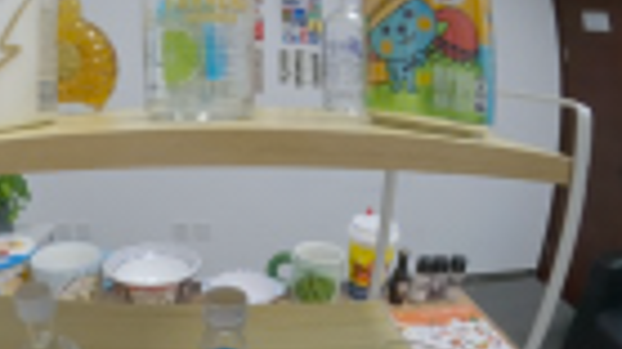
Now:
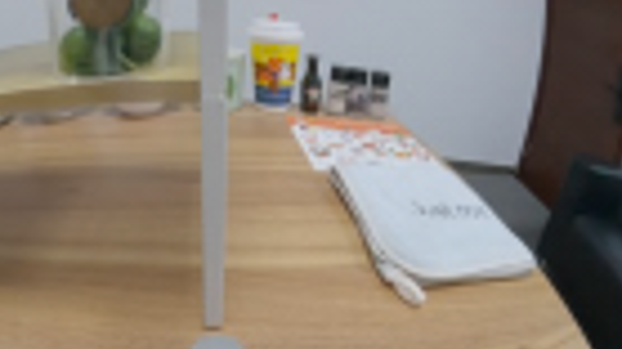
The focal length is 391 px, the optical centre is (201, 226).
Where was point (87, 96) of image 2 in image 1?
out of view
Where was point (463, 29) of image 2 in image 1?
hidden
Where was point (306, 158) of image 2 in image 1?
out of view
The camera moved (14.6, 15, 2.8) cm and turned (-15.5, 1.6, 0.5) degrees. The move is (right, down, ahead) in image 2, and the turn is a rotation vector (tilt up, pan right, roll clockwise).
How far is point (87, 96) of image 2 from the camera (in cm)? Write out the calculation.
Match in image 1: out of view, so can't triangulate
Depth by eye ≈ 16.5 cm
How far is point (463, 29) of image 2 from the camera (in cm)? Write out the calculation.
Match in image 1: hidden, so can't triangulate
Depth by eye ≈ 168.3 cm
